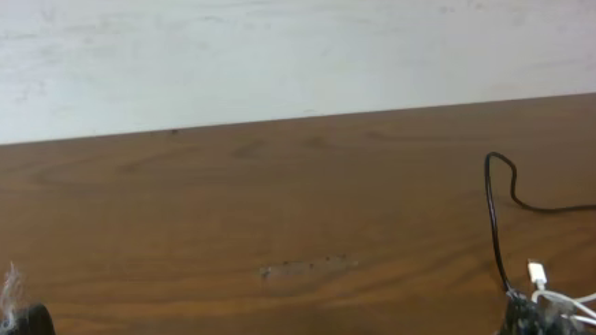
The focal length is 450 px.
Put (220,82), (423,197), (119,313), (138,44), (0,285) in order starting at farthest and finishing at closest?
(220,82) > (138,44) > (423,197) > (0,285) > (119,313)

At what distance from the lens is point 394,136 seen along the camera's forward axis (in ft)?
1.84

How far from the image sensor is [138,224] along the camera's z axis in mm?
411

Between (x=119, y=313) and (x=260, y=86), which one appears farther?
(x=260, y=86)

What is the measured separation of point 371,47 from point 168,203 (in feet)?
1.06

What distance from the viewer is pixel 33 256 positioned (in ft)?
1.22

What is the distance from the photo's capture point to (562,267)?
35.2 cm

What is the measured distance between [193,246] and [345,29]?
33.8cm

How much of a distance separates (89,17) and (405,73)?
1.313ft

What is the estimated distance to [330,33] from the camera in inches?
22.25

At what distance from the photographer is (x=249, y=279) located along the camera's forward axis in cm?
34.6

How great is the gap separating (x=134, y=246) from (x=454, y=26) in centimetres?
46.8

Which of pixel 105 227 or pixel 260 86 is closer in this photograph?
pixel 105 227

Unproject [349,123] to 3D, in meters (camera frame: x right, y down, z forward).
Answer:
(0.067, -0.057, 0.600)

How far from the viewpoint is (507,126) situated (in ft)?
1.89

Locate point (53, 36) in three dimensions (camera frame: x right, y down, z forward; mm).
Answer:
(-292, -157, 517)

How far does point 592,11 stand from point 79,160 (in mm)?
675

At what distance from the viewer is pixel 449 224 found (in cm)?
40.2

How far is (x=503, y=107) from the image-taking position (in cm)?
62.8

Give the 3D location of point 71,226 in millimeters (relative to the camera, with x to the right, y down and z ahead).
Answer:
(-219, 57, 411)

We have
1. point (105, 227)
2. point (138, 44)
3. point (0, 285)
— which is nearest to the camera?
point (0, 285)

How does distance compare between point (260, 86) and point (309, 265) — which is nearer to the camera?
point (309, 265)

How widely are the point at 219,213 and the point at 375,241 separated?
0.489ft
